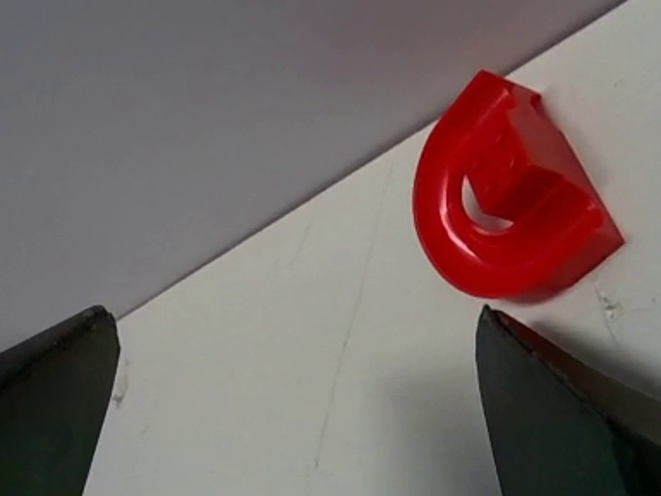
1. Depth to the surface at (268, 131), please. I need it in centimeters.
The surface at (268, 131) sits about 21.7 centimeters away.
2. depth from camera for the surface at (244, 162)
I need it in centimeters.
The depth is 23.8 centimeters.
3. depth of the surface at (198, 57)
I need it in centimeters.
Estimated at 17.9 centimeters.
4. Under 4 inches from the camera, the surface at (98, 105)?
No
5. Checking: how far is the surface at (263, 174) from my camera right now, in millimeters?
Looks like 247 millimeters.
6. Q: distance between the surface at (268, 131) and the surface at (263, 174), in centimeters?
Roughly 3.2 centimeters in a straight line.
